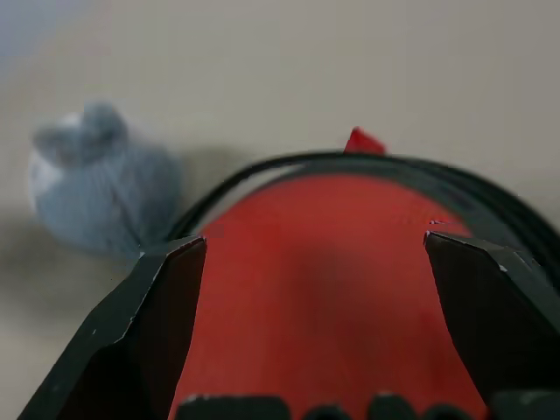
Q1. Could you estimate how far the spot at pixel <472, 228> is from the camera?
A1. 133 mm

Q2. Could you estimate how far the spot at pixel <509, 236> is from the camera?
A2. 131 mm

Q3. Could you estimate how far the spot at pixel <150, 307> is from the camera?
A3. 65 mm

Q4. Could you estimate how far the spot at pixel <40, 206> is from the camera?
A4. 168 mm

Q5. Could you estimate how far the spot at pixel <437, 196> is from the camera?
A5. 147 mm

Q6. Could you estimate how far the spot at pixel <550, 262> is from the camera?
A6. 127 mm

